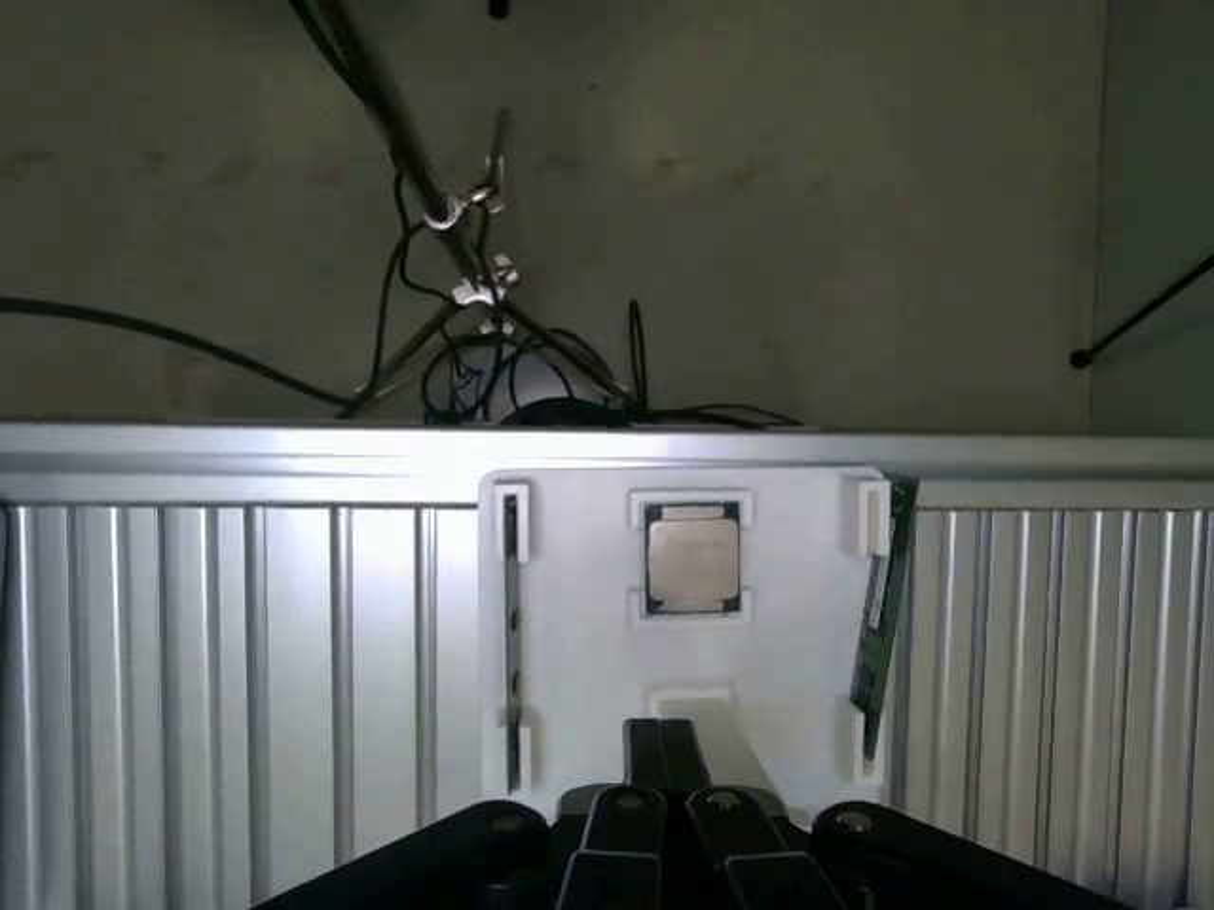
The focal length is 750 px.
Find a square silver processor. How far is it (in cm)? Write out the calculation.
Position in the image: (693, 545)
Endpoints: (691, 505), (694, 613)
Apparent size = sqrt((694 - 691)**2 + (613 - 505)**2) = 108 px
Physical size ~ 5.1 cm
Distance = focal length * physical size / apparent size = 750 * 5.1 / 108 = 35.4 cm
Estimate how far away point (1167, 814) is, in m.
0.39
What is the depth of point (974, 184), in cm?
127.5
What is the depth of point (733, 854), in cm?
9.2
